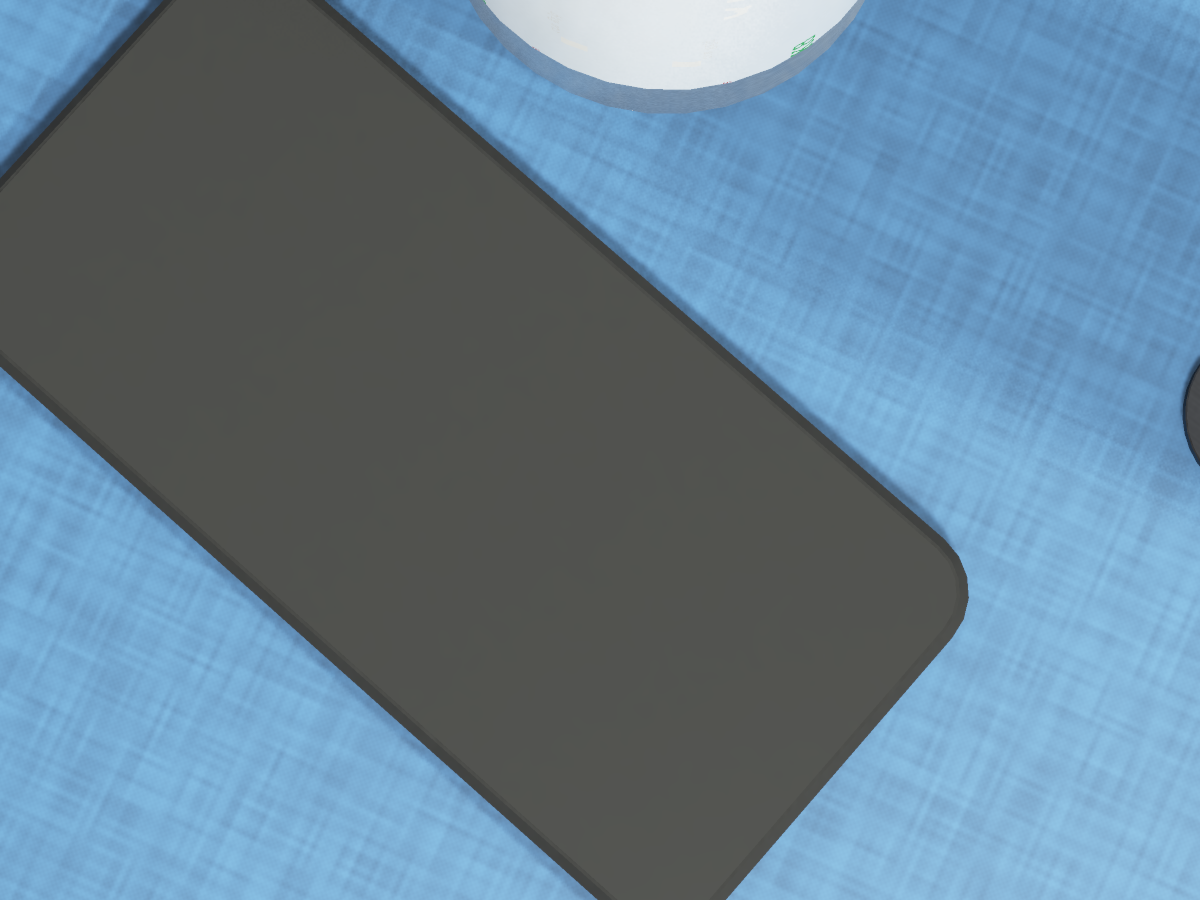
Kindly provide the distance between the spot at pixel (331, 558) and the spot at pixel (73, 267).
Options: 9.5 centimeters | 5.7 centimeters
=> 5.7 centimeters
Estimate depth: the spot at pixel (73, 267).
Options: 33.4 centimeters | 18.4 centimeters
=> 33.4 centimeters
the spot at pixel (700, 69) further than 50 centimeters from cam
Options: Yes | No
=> No
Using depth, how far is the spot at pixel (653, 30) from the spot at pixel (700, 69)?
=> 2.2 centimeters.
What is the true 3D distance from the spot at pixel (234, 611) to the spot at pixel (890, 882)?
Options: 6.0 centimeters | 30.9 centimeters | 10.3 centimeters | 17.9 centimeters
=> 10.3 centimeters
